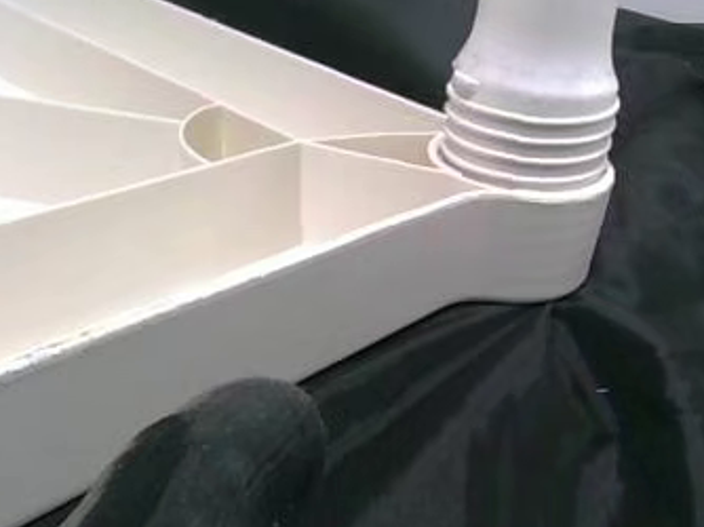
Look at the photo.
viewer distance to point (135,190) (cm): 22.2
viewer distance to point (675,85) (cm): 47.3
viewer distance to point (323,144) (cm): 25.9
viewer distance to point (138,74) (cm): 30.9
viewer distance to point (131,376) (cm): 17.2
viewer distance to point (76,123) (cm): 27.5
